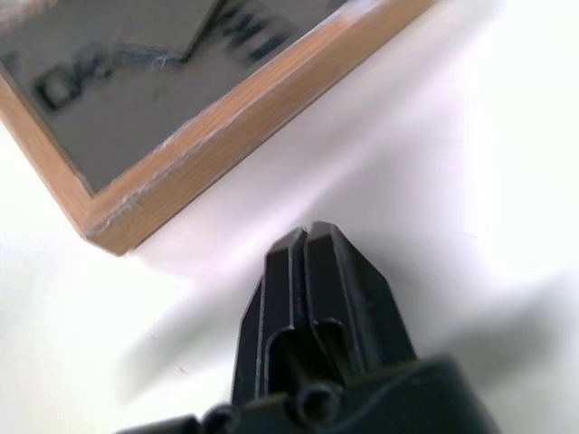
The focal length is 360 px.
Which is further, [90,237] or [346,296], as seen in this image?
[90,237]

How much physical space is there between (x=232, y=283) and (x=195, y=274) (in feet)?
0.040

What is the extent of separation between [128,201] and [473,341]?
10.2 cm

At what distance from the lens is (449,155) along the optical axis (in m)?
0.119

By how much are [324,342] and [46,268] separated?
0.104 m

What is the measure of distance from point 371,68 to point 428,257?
73 millimetres

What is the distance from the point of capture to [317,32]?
113 mm

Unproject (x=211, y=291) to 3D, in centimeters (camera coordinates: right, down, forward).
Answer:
(-2.3, 2.3, 11.1)

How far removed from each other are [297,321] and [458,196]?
0.075m

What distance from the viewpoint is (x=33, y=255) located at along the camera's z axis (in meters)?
0.123

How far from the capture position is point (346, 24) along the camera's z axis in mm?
112

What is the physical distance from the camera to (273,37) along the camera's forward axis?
116 mm

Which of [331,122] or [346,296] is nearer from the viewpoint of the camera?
[346,296]

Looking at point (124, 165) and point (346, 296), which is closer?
point (346, 296)

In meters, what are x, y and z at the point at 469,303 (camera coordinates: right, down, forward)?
(0.051, 0.024, 0.099)

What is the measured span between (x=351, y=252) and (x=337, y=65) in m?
0.074

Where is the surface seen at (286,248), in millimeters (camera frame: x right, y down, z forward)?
(0, 7, 84)

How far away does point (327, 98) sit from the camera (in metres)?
0.129

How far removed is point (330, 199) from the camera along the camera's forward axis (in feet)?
0.385

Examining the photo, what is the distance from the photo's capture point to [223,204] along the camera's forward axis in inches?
4.72

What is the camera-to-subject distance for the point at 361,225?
0.369 feet
